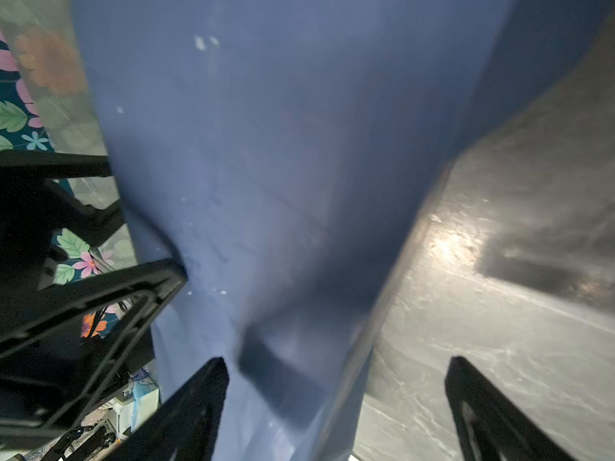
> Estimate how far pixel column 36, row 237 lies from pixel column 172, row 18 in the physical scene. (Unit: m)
My estimate is 0.177 m.
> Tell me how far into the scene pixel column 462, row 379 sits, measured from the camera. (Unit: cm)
Looks like 7.8 cm.
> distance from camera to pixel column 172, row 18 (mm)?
I'd say 64 mm.
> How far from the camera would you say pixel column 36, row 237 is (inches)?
Its depth is about 6.8 in.
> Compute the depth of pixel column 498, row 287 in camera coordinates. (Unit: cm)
Looks like 10.7 cm.
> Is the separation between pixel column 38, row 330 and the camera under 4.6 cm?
no
